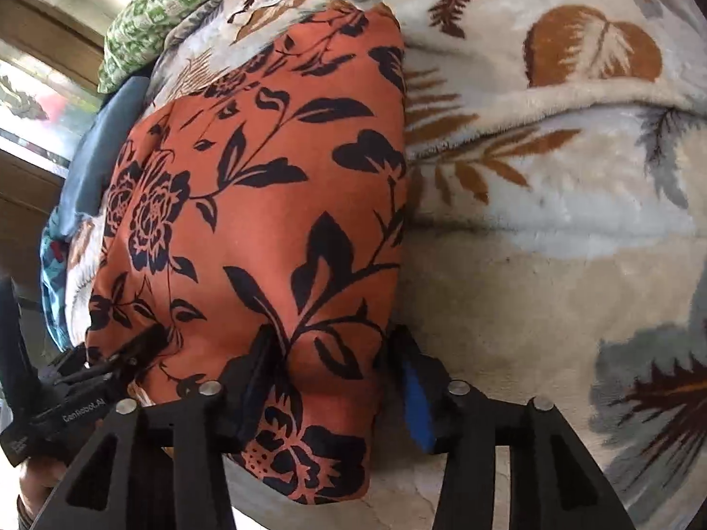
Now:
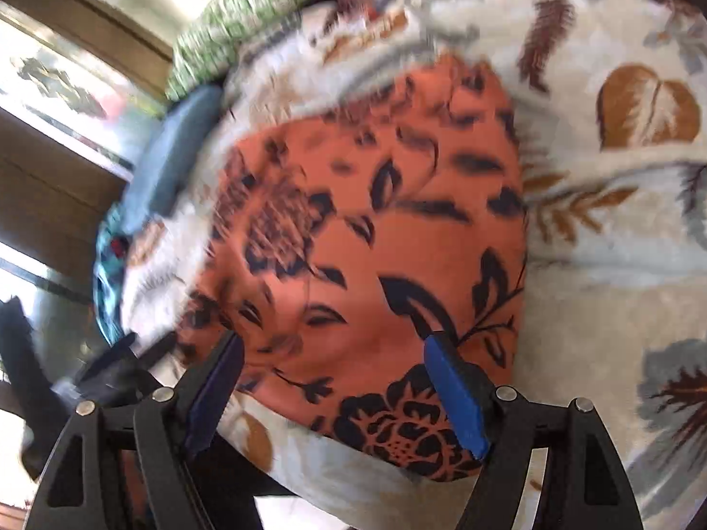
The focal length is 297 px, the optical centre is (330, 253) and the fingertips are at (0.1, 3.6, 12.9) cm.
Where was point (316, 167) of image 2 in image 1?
[183, 146]
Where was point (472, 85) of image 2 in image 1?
[352, 29]
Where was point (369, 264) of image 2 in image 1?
[212, 250]
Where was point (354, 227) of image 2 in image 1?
[202, 209]
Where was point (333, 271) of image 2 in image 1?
[185, 260]
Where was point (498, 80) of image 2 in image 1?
[399, 26]
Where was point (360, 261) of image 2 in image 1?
[205, 248]
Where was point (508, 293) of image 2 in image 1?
[352, 274]
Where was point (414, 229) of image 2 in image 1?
[248, 203]
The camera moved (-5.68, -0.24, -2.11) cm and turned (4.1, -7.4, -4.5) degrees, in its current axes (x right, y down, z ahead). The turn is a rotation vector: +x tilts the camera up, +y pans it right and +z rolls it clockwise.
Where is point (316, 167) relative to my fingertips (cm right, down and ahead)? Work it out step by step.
Same point in image 1: (183, 146)
Lens distortion: too large to triangulate
Depth: about 19.9 cm
Right of the camera: about -1.0 cm
Down from the camera: about -5.9 cm
From the fingertips = (right, down, depth) - fingertips = (-1.0, -5.9, 19.9) - (0.1, 3.6, 12.9) = (-1.1, -9.5, 7.0) cm
Is that point where the fingertips would close? no
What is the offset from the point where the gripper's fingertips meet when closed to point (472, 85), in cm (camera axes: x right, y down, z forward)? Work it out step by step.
Same point in image 1: (352, 29)
Lens distortion: too large to triangulate
Depth: about 15.9 cm
Right of the camera: about 9.5 cm
Down from the camera: about -11.3 cm
From the fingertips = (right, down, depth) - fingertips = (9.5, -11.3, 15.9) - (0.1, 3.6, 12.9) = (9.4, -14.9, 3.0) cm
Is that point where the fingertips would close? no
